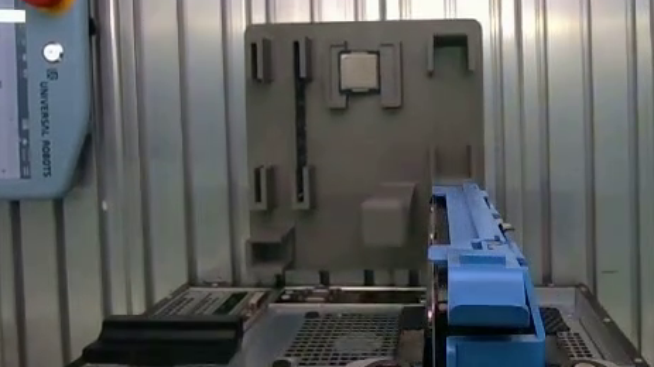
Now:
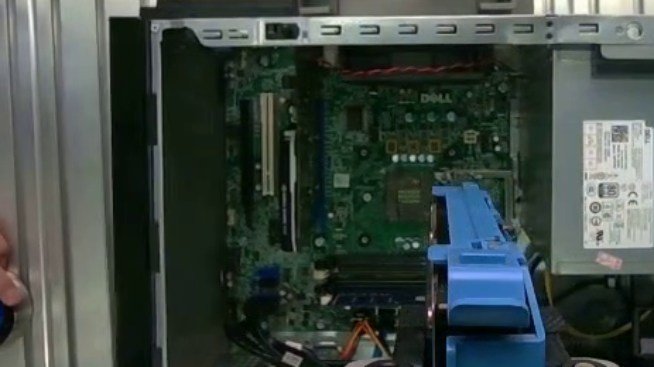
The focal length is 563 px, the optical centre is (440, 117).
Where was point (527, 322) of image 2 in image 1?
on the gripper
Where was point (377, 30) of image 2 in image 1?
out of view
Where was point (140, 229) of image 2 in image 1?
out of view
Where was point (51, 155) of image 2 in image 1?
out of view
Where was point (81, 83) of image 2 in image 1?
[42, 316]
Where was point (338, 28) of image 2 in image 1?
out of view
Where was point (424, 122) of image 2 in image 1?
out of view
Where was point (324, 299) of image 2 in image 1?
out of view
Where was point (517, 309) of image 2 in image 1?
on the gripper
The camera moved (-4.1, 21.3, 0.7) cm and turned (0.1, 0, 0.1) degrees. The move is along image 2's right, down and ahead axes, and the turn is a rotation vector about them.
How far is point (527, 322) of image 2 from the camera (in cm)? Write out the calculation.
Same point in image 1: it moves with the camera, so can't triangulate
Estimated depth ≈ 12.4 cm
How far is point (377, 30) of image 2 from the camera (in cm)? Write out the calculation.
Same point in image 1: out of view, so can't triangulate
Estimated depth ≈ 32.0 cm
